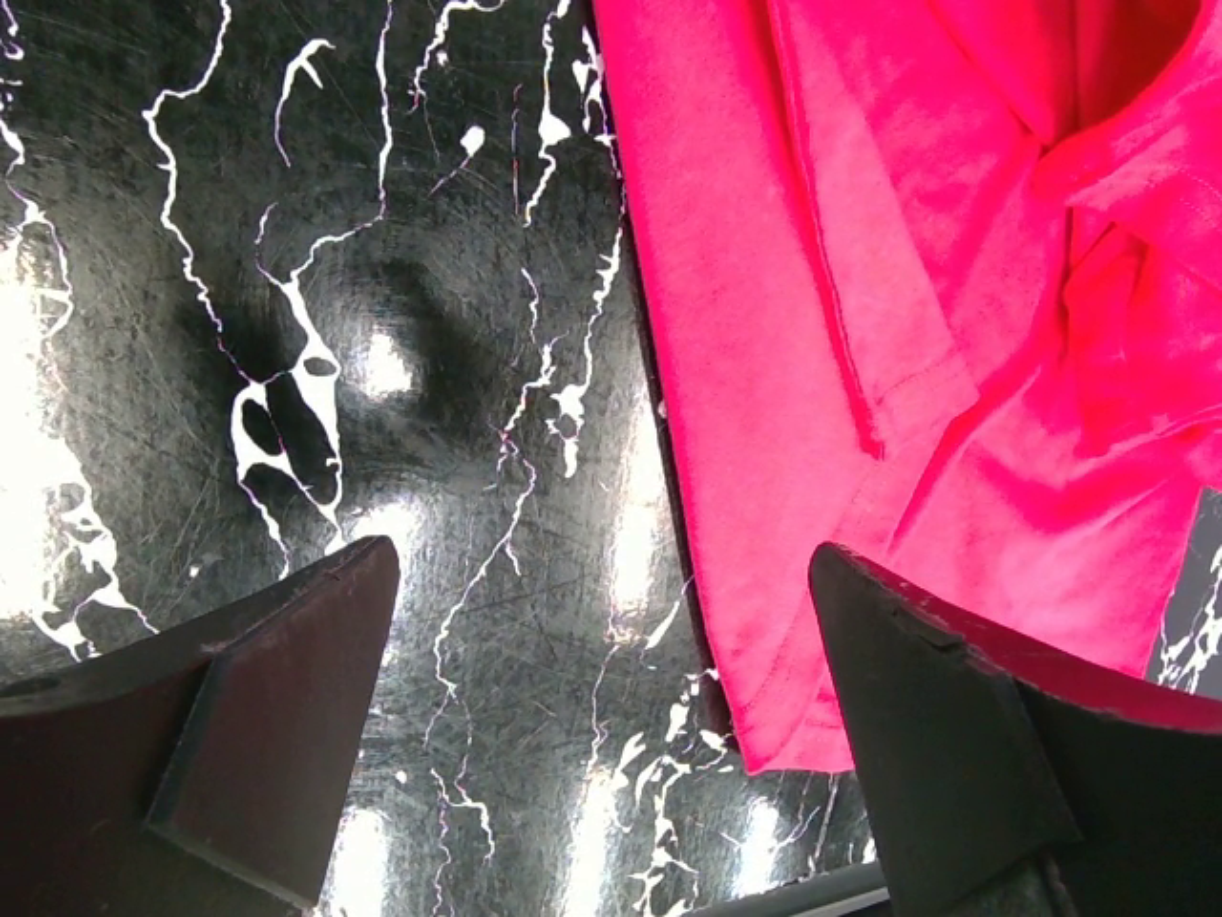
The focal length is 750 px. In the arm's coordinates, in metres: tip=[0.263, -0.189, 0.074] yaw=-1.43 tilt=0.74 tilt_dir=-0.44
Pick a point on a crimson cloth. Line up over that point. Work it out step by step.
Crimson cloth: pixel (927, 220)
Where the gripper would land: (501, 479)
Gap right in the image ≈ 0.146 m
Gap up in the image ≈ 0.073 m
Image right, in the arm's axes = (cos(yaw), sin(yaw)) = (cos(-1.43), sin(-1.43)) = (0.140, -0.990)
Image up, in the arm's axes = (-sin(yaw), cos(yaw)) = (0.990, 0.140)
Move = gap right × image right + gap up × image up = 0.146 × (0.140, -0.990) + 0.073 × (0.990, 0.140) = (0.093, -0.134) m
Target = tip + move = (0.263, -0.189) + (0.093, -0.134) = (0.356, -0.323) m
Distance to move = √(0.093² + (-0.134)²) = 0.163 m
Lined up to begin with (within 0.02 m)? 0.163 ≥ 0.02, so no
